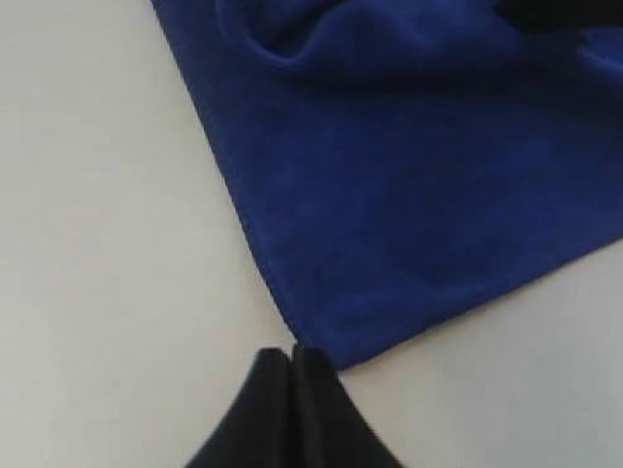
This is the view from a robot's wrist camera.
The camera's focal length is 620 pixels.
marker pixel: can't see any marker
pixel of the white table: (x=42, y=206)
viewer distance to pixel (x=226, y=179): 30.1 centimeters
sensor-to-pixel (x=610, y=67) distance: 32.4 centimeters
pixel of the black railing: not found
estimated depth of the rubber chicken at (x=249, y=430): not in frame
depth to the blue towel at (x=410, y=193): 31.5 centimeters
